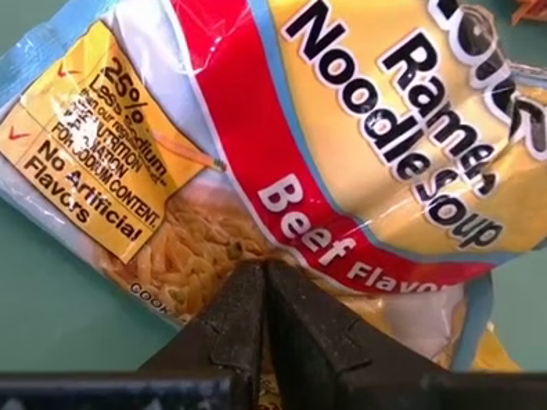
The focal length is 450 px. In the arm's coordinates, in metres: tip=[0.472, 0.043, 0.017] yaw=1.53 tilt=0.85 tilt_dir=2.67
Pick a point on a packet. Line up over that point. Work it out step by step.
Packet: at (223, 247)
Where the gripper would land: (265, 279)
Offset right in the image ≈ -0.014 m
Offset up in the image ≈ 0.004 m
Image right, in the arm's axes = (cos(yaw), sin(yaw)) = (cos(1.53), sin(1.53)) = (0.041, 0.999)
Image up, in the arm's axes = (-sin(yaw), cos(yaw)) = (-0.999, 0.041)
Move = offset right × image right + offset up × image up = -0.014 × (0.041, 0.999) + 0.004 × (-0.999, 0.041) = (-0.005, -0.014) m
Target = tip + move = (0.472, 0.043) + (-0.005, -0.014) = (0.467, 0.029) m
Length of the move = √((-0.005)² + (-0.014)²) = 0.015 m
Lined up to begin with (within 0.02 m)? 0.015 < 0.02, so yes
